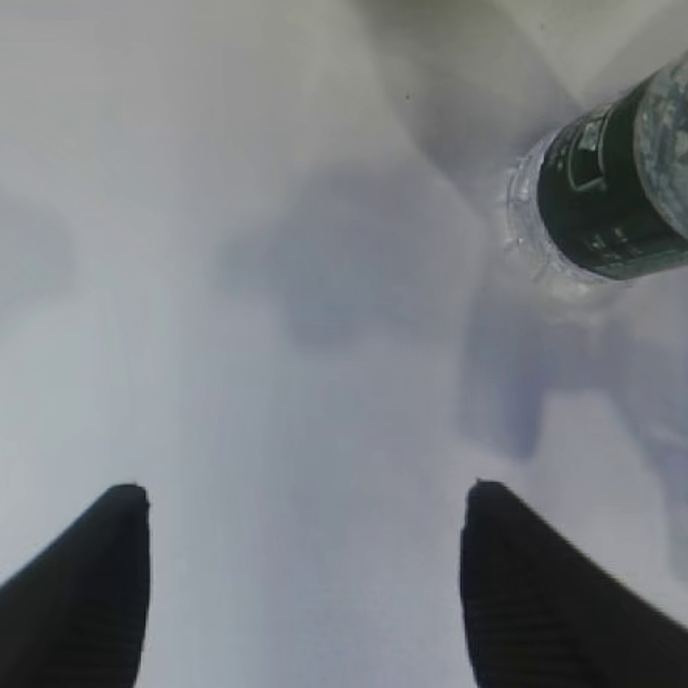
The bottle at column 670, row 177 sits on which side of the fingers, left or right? Right
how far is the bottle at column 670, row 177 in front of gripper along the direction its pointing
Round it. 4 inches
